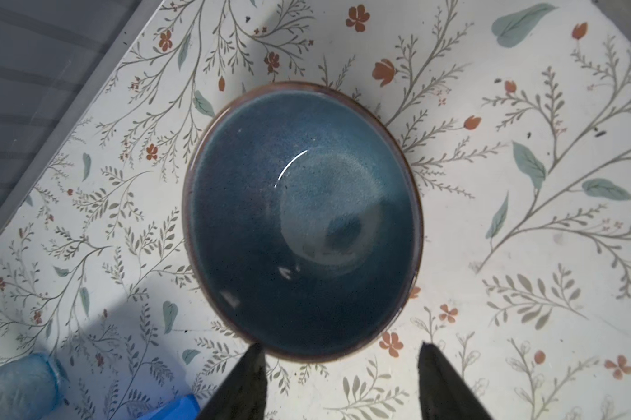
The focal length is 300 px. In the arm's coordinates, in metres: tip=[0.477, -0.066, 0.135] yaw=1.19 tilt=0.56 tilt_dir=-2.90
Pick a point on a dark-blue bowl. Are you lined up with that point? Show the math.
Dark-blue bowl: at (304, 222)
Going straight down, the gripper lands at: (385, 287)
Gap right in the picture ≈ -0.070 m
Gap up in the picture ≈ 0.024 m
Picture right, in the arm's axes = (cos(yaw), sin(yaw)) = (cos(1.19), sin(1.19)) = (0.372, 0.928)
Picture up, in the arm's axes = (-sin(yaw), cos(yaw)) = (-0.928, 0.372)
Move = gap right × picture right + gap up × picture up = -0.070 × (0.372, 0.928) + 0.024 × (-0.928, 0.372) = (-0.048, -0.056) m
Goal = tip + move = (0.477, -0.066) + (-0.048, -0.056) = (0.429, -0.122) m
Length of the move = √((-0.048)² + (-0.056)²) = 0.074 m
Lined up (within 0.02 m)? 0.074 ≥ 0.02, so no
